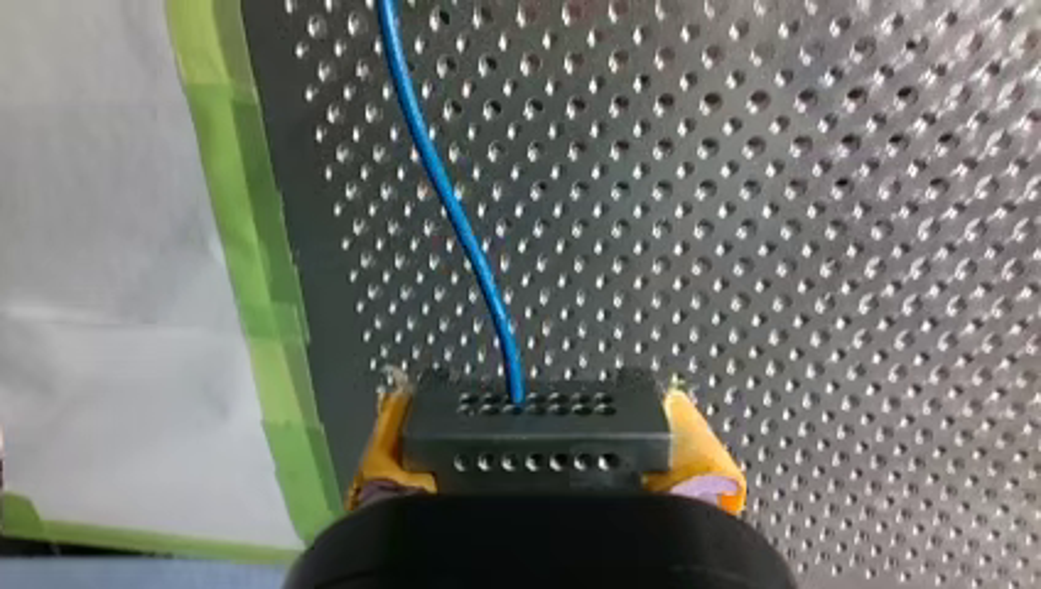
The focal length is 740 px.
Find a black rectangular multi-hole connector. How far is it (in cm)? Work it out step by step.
Position in the image: (580, 440)
Edges: (403, 433), (668, 430)
Span in pixels = sqrt((668 - 403)**2 + (433 - 430)**2) = 265 px
True span ~ 4.1 cm
Depth = focal length * true span / span in pixels = 740 * 4.1 / 265 = 11.4 cm
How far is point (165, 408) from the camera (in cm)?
51.7
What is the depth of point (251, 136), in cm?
38.5
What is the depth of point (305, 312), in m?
0.440
